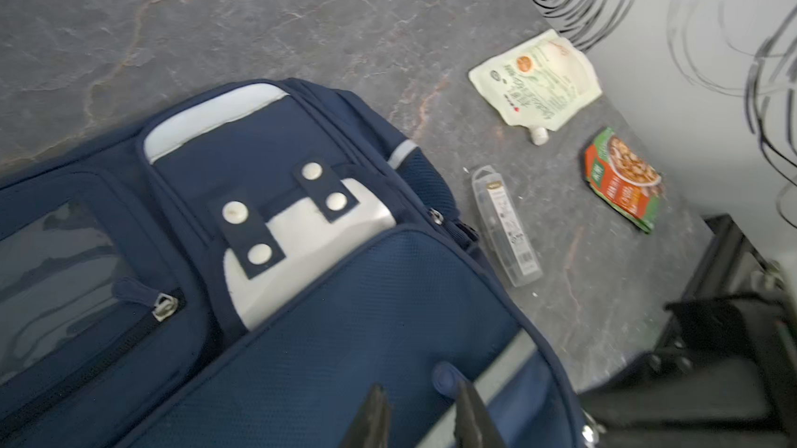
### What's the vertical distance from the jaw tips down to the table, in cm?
21.8

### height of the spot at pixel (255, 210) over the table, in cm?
8.7

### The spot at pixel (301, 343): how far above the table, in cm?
12.5

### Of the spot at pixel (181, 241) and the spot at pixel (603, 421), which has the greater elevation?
spot at pixel (603, 421)

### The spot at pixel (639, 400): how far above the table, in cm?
19.7

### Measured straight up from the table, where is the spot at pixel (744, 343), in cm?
22.2

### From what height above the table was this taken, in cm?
31.8

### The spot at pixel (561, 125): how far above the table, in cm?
0.0

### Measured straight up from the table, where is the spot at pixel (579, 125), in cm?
0.0

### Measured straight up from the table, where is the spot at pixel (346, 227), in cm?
10.4

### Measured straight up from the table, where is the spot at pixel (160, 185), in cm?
7.1

